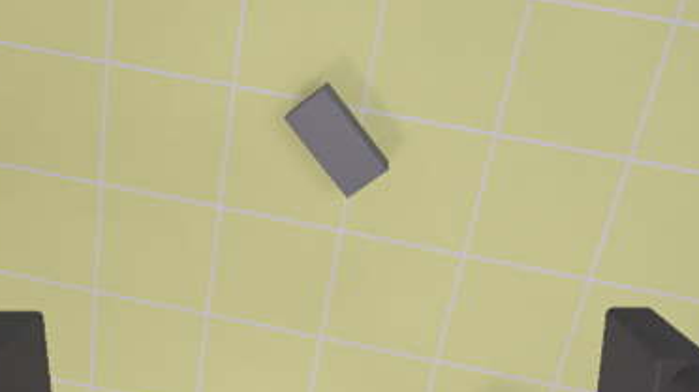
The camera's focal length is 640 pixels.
depth of the block seen at (337, 141)
Give it in cm.
22.8 cm

what's the in-plane offset to the block seen at (337, 141) from the tool tip's line
Give it in cm.
right by 0.6 cm, then up by 2.5 cm

What left/right and up/down correction puts the spot at pixel (128, 111) dead ahead of the jaws in cm?
left by 7.4 cm, then up by 3.3 cm

In gripper-forward terms, how far away is the spot at pixel (128, 111) from the tips in cm?
13.9 cm

